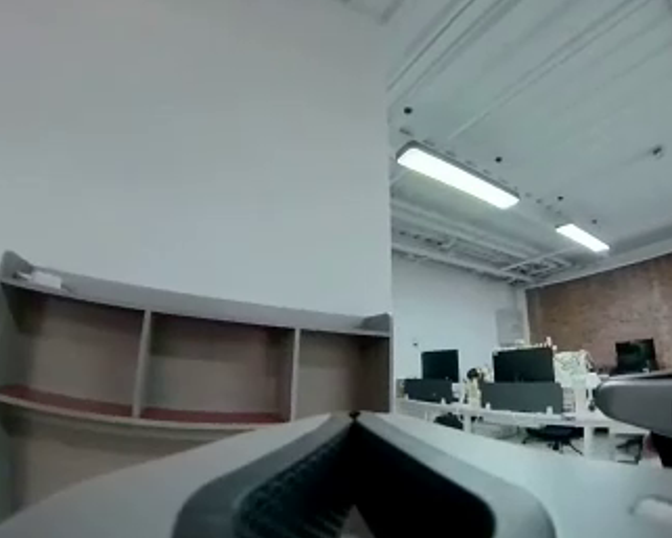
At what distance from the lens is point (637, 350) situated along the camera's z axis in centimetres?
302.6

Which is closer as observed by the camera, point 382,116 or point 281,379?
point 281,379

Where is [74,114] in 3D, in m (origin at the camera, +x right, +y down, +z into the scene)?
(-0.706, -0.404, 0.656)

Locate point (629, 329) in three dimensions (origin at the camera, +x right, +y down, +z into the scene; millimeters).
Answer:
(4291, 950, 3561)

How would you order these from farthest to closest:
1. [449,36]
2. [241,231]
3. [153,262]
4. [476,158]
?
[476,158] → [449,36] → [241,231] → [153,262]

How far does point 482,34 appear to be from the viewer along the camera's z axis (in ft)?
4.621

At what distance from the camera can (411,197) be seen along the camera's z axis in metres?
3.191

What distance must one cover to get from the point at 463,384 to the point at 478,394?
274 mm

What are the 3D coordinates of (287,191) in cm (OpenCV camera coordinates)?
(-14.1, -22.5, 89.5)

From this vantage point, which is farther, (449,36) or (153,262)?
(449,36)

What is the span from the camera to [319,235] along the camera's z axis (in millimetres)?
905

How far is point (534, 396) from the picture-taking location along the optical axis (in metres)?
2.164

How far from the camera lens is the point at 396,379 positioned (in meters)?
3.904

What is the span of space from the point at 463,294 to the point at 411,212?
2.184 meters

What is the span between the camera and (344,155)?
1.027m

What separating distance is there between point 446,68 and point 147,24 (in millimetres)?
1644

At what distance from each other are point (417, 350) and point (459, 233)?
1.672 meters

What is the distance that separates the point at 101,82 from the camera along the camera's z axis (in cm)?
70.5

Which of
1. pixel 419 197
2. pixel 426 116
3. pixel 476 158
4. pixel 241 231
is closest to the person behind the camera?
pixel 241 231

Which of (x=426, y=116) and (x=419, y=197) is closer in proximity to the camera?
(x=426, y=116)

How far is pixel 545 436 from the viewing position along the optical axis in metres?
2.520

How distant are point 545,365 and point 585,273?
3218 mm

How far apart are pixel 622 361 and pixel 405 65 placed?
447.5 cm
